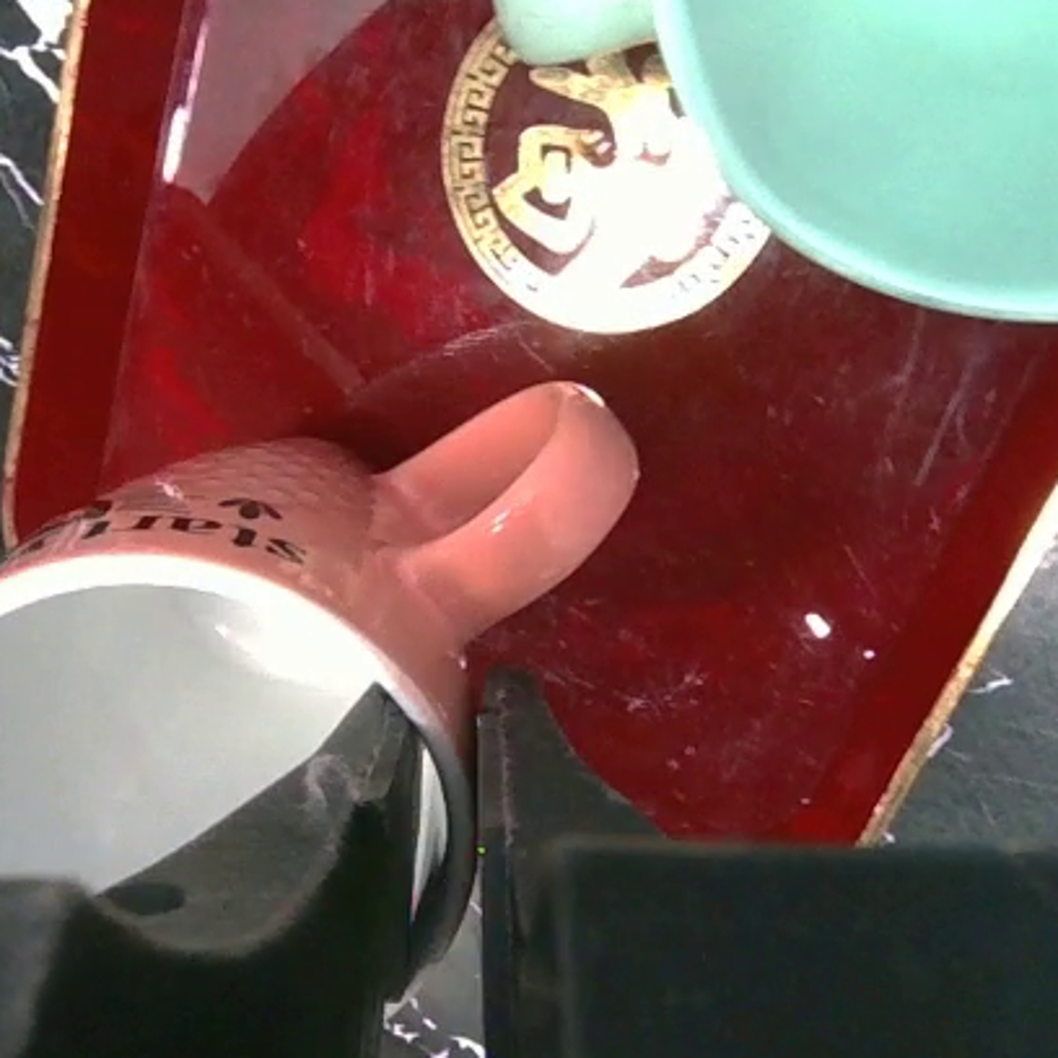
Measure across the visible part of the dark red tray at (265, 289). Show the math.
Actual size ≈ 16.7 cm
Edge pixels: (57, 133), (1027, 569)
Size in pixels = √((1027 - 57)² + (569 - 133)²) = 1063 px
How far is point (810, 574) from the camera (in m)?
0.191
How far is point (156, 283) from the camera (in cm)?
20.7
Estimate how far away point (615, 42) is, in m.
0.123
